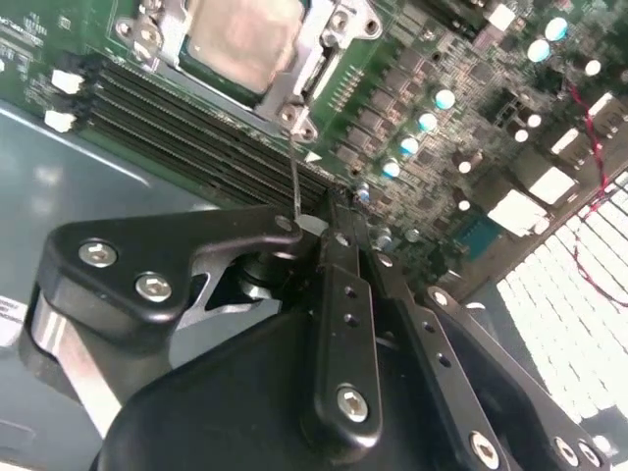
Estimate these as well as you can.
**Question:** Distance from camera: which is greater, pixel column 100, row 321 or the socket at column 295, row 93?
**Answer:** the socket at column 295, row 93

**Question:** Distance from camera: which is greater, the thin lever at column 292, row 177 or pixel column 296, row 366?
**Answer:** the thin lever at column 292, row 177

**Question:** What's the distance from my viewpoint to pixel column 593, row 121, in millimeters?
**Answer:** 170 millimeters

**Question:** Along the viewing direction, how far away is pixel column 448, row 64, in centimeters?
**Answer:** 17.4 centimeters

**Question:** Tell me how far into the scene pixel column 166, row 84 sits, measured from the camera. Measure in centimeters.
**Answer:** 18.4 centimeters

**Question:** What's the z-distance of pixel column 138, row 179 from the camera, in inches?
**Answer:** 8.1 inches

